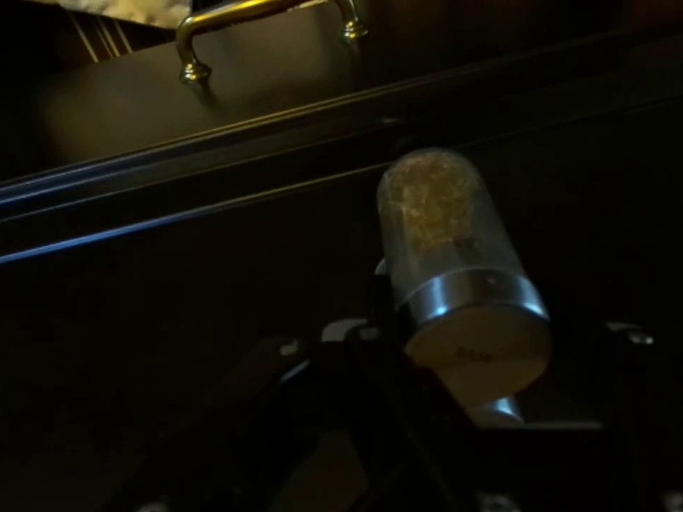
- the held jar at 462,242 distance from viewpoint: 151 millimetres
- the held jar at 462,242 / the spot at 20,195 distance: 195 millimetres
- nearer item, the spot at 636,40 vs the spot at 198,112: the spot at 636,40
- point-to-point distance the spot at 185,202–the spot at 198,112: 63 millimetres
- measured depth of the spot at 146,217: 234 millimetres
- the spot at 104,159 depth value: 243 millimetres
